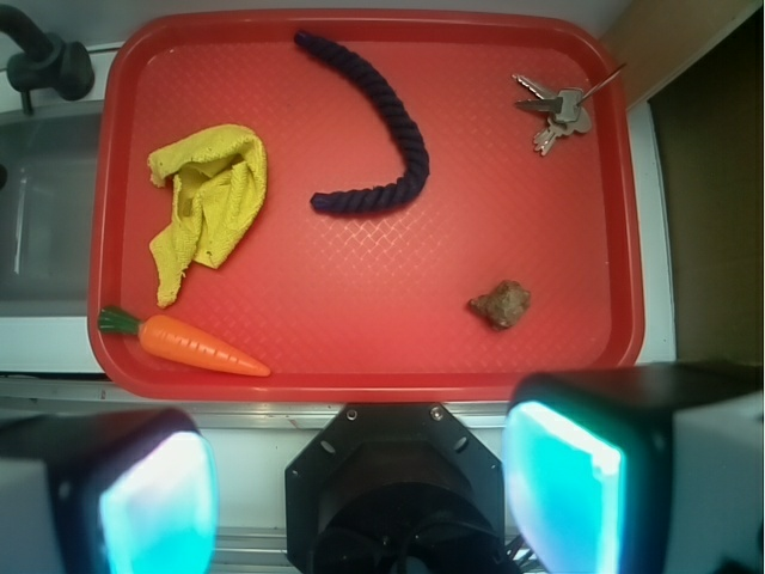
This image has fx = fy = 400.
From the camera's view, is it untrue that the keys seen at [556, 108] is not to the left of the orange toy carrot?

no

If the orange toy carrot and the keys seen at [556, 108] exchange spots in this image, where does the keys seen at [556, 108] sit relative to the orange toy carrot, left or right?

left

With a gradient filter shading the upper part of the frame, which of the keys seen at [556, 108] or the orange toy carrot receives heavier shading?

the keys

